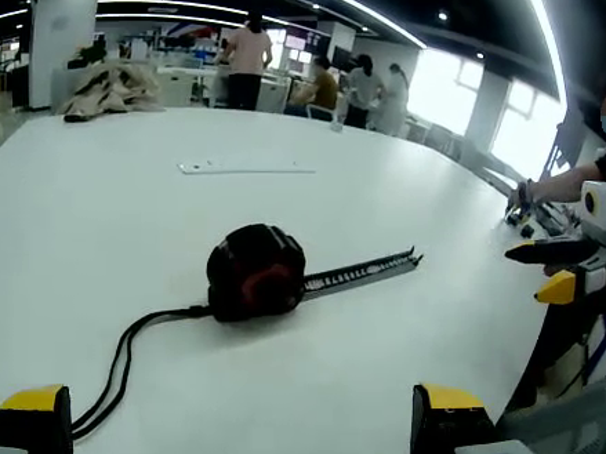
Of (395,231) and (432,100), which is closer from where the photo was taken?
(395,231)

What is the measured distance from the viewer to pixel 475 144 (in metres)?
4.51

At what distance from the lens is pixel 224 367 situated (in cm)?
21.4

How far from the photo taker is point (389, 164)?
96.3cm

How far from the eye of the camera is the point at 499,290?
47.1cm

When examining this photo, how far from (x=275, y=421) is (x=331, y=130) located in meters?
1.16

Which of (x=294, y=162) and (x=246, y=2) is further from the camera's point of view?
(x=246, y=2)

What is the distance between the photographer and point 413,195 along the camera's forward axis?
75.7 centimetres

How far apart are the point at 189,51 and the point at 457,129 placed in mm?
5164

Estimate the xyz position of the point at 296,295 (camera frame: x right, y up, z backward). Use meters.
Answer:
(-0.006, -0.066, -0.274)

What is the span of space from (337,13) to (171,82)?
431.0cm

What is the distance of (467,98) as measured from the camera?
4.58 meters

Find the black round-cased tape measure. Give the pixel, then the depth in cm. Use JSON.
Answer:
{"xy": [257, 272], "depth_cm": 22.9}

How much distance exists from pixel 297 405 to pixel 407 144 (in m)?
1.65

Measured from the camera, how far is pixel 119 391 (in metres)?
0.16

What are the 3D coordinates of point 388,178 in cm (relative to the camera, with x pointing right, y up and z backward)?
(24.6, 13.8, -80.6)

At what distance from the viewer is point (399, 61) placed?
540.5cm

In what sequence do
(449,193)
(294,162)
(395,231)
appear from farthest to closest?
(449,193), (294,162), (395,231)
